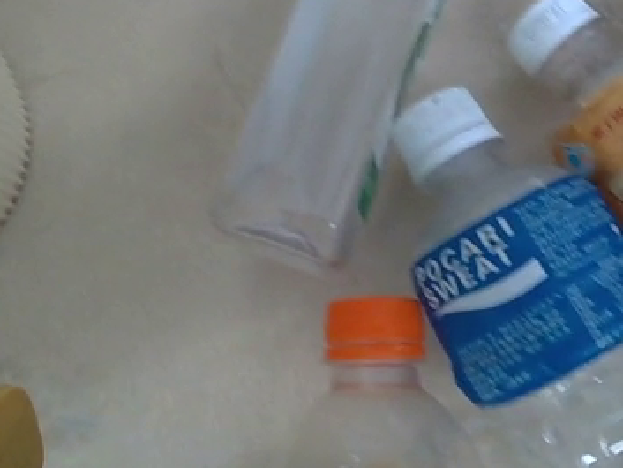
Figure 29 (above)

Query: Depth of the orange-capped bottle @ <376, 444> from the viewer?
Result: roughly 197 mm
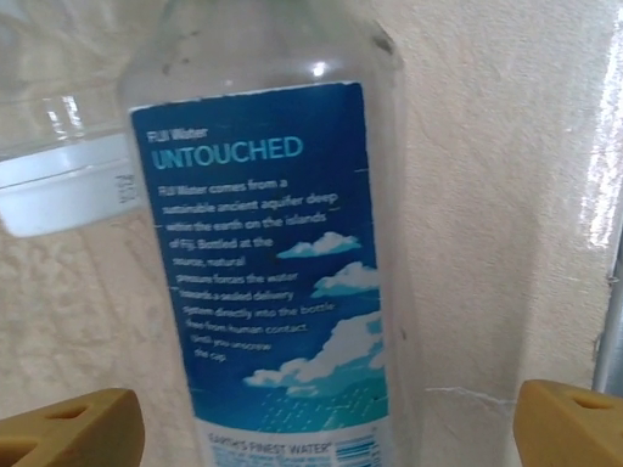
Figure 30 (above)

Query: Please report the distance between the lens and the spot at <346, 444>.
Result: roughly 88 mm
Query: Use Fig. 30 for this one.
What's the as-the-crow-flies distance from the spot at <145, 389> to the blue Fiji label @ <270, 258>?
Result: roughly 124 mm
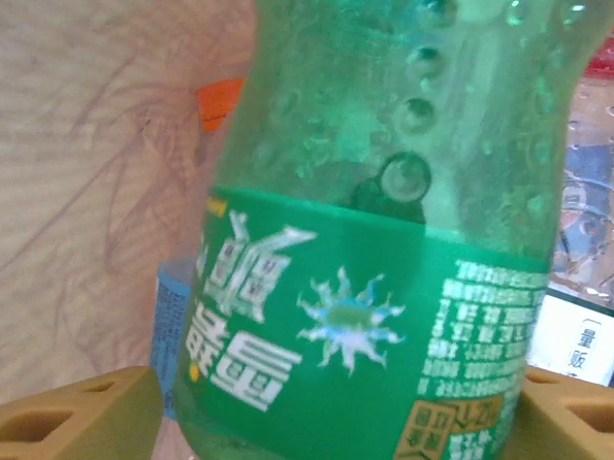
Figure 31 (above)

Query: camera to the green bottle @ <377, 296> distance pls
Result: roughly 54 mm
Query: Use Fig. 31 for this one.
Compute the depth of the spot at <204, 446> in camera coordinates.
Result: roughly 63 mm
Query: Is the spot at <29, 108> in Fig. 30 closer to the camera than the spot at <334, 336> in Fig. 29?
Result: yes
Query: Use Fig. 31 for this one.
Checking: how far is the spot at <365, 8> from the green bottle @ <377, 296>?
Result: roughly 42 mm
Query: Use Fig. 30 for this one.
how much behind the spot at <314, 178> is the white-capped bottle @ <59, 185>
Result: roughly 25 mm
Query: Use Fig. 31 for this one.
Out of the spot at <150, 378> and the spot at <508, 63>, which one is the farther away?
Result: the spot at <150, 378>
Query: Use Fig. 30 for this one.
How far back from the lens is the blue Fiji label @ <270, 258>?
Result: roughly 78 mm
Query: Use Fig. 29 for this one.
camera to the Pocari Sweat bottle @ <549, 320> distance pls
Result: roughly 177 mm
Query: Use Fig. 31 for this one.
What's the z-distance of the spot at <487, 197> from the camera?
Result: roughly 56 mm
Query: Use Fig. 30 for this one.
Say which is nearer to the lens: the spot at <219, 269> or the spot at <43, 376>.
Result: the spot at <219, 269>
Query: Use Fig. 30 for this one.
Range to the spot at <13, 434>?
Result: roughly 73 mm
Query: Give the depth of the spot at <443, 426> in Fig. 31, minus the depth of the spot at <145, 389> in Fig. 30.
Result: -119 mm
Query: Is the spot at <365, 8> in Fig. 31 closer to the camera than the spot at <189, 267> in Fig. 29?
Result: yes
